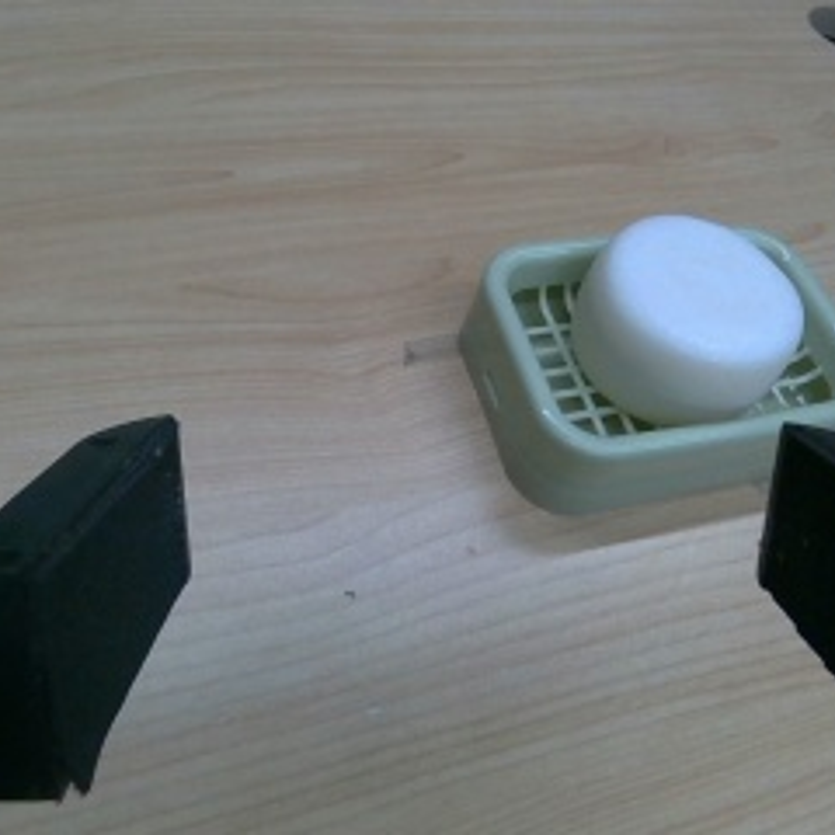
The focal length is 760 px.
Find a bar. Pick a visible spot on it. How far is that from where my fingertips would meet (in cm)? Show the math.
Where the fingertips would meet: pixel (464, 468), depth: about 11.4 cm
Bar: pixel (687, 318), depth: about 21.7 cm
Forward = object depth - fingertip depth = 21.7 - 11.4 = 10.3 cm
Right of the fingertips: about 7.3 cm
Down from the fingertips: about -3.6 cm
Total distance = sqrt(forward^2 + right^2 + down^2) = sqrt(10.3^2 + 7.3^2 + (-3.6)^2) = 13.1 cm
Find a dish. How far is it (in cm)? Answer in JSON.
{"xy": [634, 460], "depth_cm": 21.7}
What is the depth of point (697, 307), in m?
0.22
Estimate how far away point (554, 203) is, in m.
0.32
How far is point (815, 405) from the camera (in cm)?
23.3
